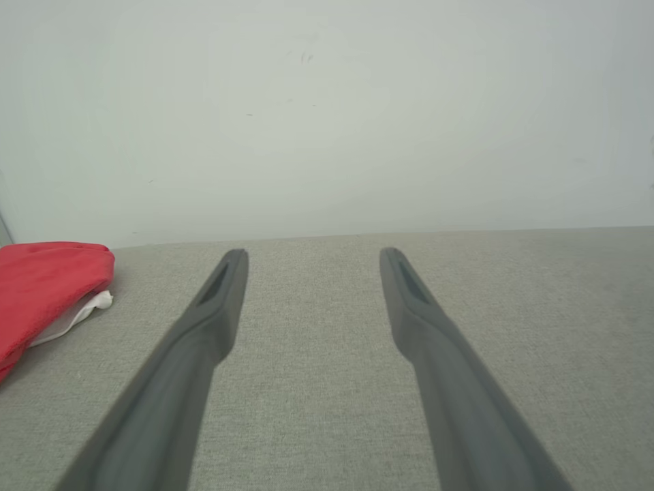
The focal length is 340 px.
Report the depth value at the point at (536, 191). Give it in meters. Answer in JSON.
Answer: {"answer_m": 0.679}
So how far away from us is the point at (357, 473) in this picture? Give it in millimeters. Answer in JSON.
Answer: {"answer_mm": 203}
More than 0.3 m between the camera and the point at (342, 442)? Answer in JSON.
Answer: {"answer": false}
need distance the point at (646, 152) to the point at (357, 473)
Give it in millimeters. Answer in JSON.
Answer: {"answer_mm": 844}
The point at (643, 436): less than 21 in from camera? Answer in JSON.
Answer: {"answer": true}
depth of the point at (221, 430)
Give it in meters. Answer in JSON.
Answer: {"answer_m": 0.226}
